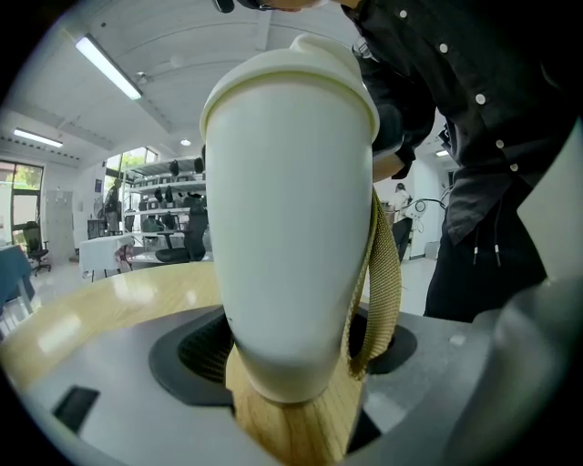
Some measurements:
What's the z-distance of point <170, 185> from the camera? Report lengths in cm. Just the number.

176.0

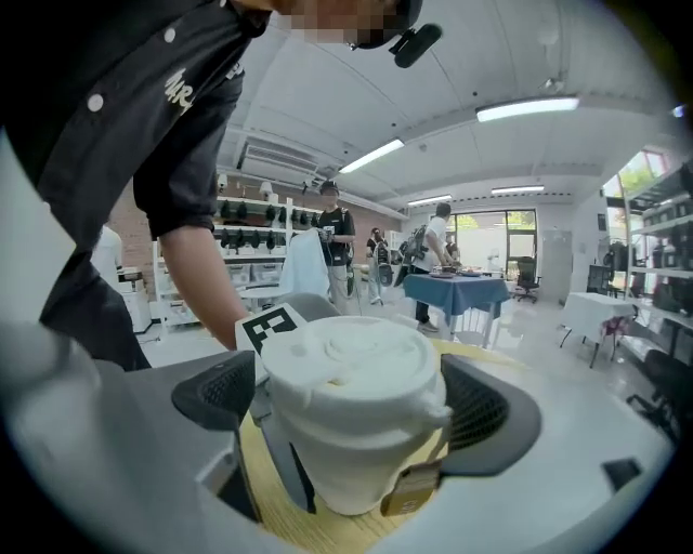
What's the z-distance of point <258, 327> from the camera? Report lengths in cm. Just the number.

16.3

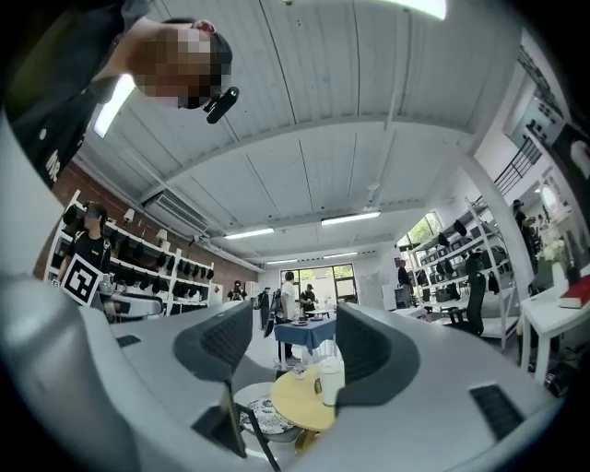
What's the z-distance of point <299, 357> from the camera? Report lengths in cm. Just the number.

206.7

